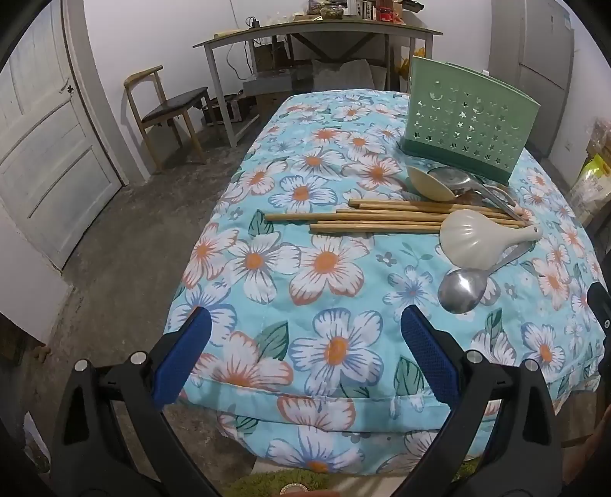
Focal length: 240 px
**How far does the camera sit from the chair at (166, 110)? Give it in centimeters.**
96.8cm

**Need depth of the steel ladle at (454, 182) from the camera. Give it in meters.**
0.213m

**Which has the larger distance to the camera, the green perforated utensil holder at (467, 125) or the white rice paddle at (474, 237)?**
The green perforated utensil holder

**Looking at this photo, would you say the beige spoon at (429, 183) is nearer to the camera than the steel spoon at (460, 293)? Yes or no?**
No

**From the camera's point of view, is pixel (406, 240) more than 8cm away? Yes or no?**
Yes

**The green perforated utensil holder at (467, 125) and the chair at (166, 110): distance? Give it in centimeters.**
136.6cm

